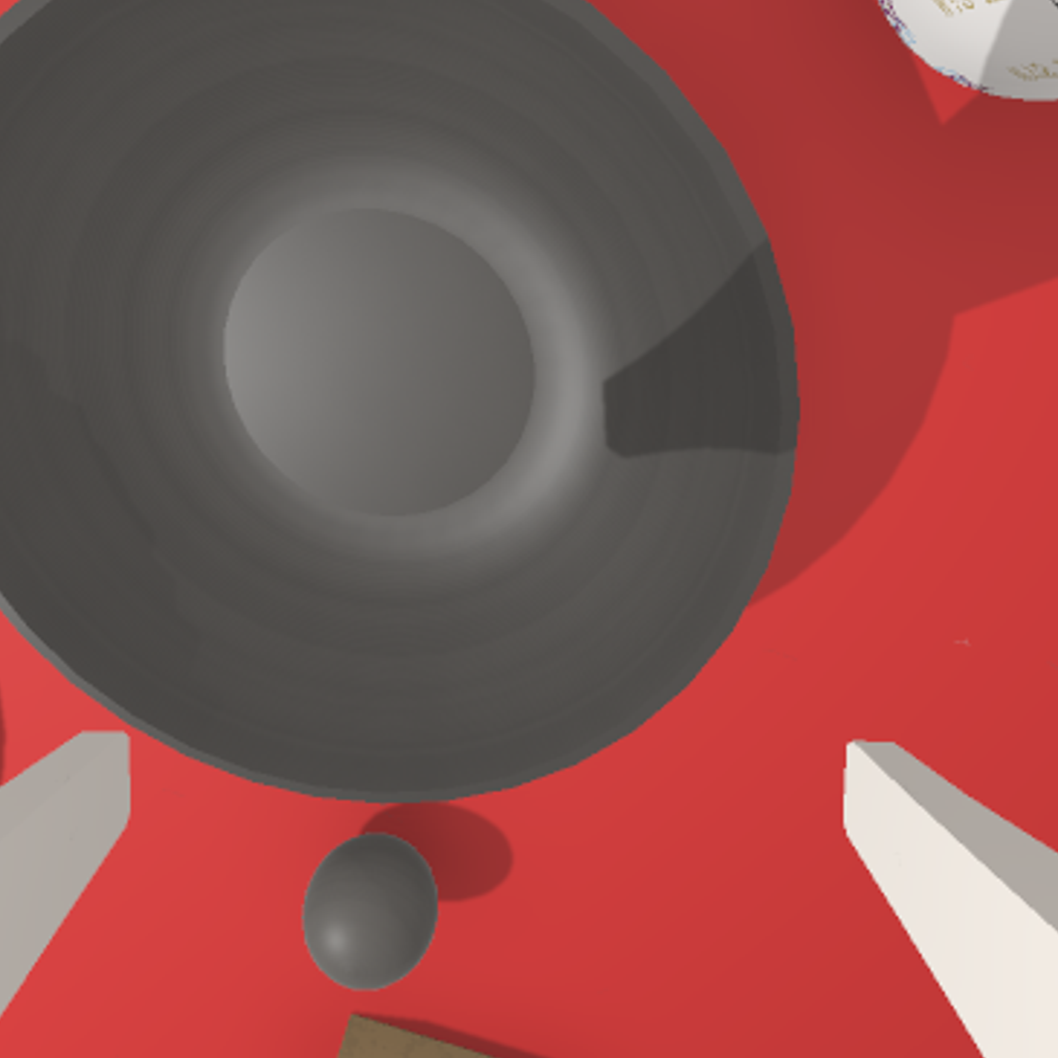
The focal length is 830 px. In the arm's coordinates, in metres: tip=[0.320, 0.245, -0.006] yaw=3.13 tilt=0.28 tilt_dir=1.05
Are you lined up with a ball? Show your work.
Ball: at (369, 911)
Going straight down, the gripper lands at: (540, 521)
Offset right in the image ≈ -0.039 m
Offset up in the image ≈ -0.103 m
Image right, in the arm's axes = (cos(yaw), sin(yaw)) = (cos(3.13), sin(3.13)) = (-1.000, 0.012)
Image up, in the arm's axes = (-sin(yaw), cos(yaw)) = (-0.012, -1.000)
Move = offset right * image right + offset up * image up = -0.039 * (-1.000, 0.012) + (-0.103) * (-0.012, -1.000) = (0.040, 0.103) m
New position = tip + move = (0.320, 0.245) + (0.040, 0.103) = (0.360, 0.348) m
Distance to move = sqrt(0.040^2 + 0.103^2) = 0.110 m
Lined up (within 0.02 m)? 0.110 >= 0.02, so no
